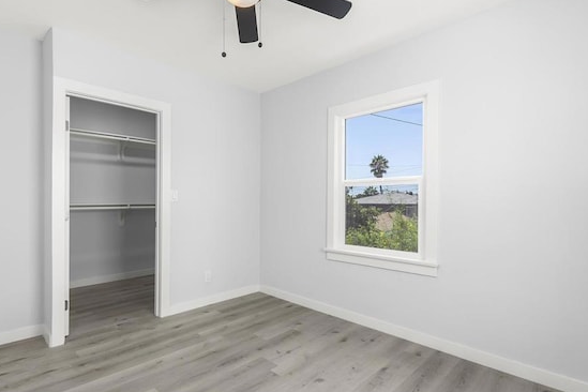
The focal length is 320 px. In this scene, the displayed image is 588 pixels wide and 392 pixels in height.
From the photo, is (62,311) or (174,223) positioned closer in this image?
(62,311)

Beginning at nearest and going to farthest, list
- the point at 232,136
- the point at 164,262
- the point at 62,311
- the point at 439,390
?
the point at 439,390
the point at 62,311
the point at 164,262
the point at 232,136

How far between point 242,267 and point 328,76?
7.82 ft

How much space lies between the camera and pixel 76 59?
2.68m

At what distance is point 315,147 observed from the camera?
3.49 metres

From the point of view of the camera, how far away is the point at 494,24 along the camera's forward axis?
7.56 feet

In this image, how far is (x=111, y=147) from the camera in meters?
4.45

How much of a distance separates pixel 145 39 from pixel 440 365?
11.3ft

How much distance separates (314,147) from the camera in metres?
3.50

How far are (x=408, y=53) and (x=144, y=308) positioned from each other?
357 centimetres

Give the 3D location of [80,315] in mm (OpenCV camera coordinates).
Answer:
(-2124, 1190, 3197)

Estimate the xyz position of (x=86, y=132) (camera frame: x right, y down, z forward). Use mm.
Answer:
(-2317, -708, 3616)

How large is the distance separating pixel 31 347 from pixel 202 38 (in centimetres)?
284

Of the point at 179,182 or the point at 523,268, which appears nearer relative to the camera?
the point at 523,268

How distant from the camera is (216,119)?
145 inches

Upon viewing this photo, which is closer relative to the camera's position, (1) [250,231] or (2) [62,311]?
(2) [62,311]

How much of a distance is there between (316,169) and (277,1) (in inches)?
65.5

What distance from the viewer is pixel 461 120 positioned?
8.03 feet

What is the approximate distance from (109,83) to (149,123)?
1888 millimetres

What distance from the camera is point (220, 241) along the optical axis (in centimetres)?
371

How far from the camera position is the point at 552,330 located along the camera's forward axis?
6.68 feet

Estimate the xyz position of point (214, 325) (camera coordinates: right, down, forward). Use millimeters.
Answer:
(-744, 1210, 3013)

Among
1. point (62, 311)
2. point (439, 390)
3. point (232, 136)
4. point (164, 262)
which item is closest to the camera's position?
point (439, 390)
